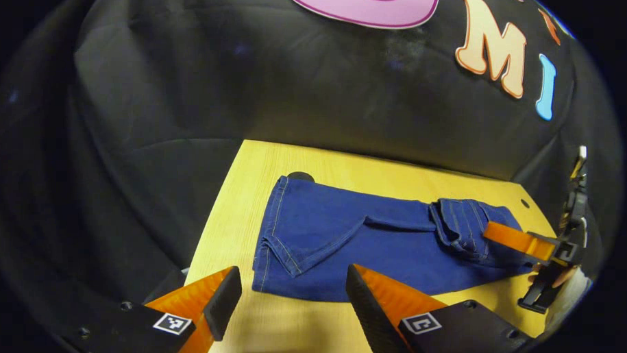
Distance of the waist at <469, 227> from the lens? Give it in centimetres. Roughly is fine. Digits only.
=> 31
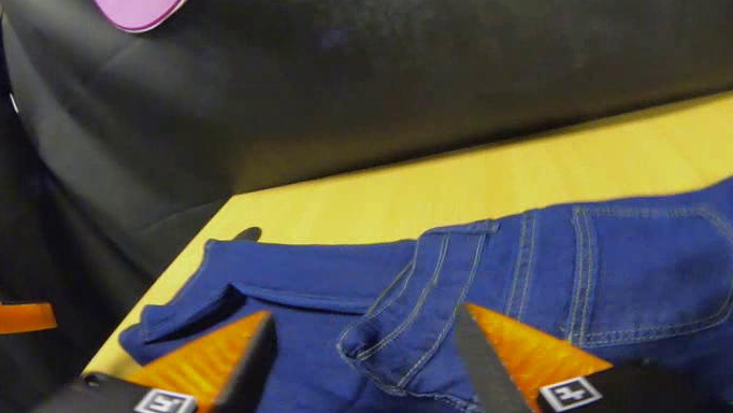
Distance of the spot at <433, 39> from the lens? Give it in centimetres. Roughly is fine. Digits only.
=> 32
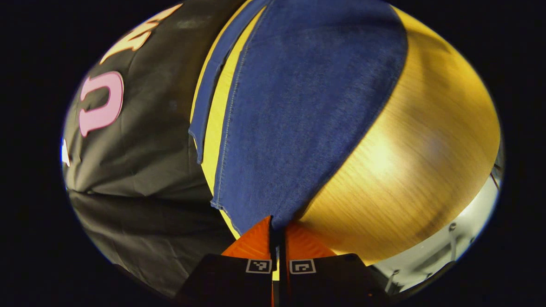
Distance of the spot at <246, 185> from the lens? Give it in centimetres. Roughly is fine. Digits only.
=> 17
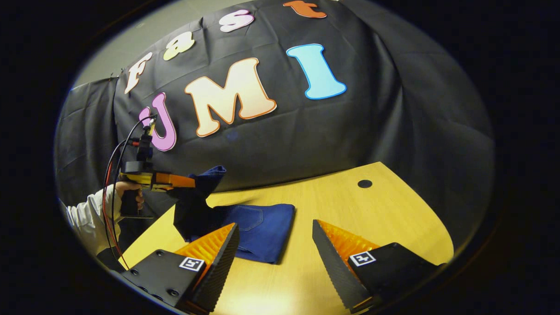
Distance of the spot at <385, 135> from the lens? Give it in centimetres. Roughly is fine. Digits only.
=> 53
